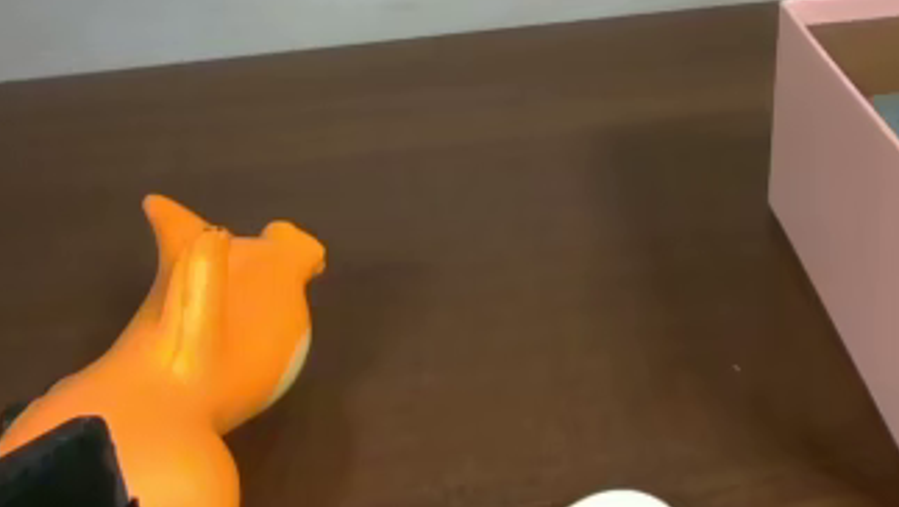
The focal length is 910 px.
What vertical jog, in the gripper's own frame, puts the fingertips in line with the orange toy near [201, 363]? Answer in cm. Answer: Down: 11.2 centimetres
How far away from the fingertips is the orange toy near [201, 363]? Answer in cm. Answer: About 21.7 centimetres
